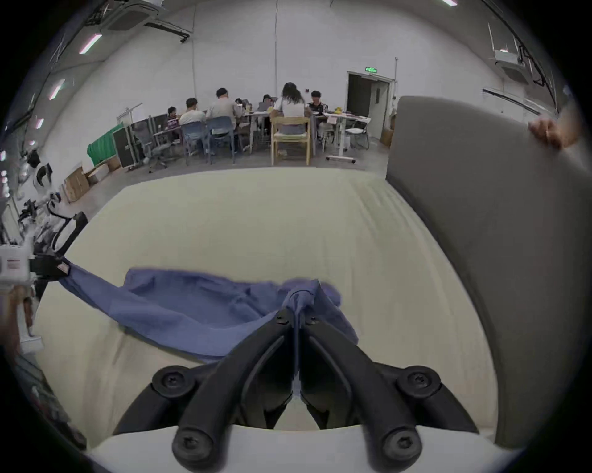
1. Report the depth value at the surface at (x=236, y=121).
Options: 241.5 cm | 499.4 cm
241.5 cm
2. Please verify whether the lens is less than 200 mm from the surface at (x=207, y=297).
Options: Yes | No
No
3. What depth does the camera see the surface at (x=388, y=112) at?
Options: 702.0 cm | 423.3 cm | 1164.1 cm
423.3 cm
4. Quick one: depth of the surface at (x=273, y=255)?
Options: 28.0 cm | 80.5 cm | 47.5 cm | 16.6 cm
47.5 cm
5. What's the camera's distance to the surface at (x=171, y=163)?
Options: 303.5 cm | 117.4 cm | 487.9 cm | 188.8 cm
303.5 cm
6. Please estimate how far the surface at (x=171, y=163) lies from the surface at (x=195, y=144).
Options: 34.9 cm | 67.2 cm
67.2 cm
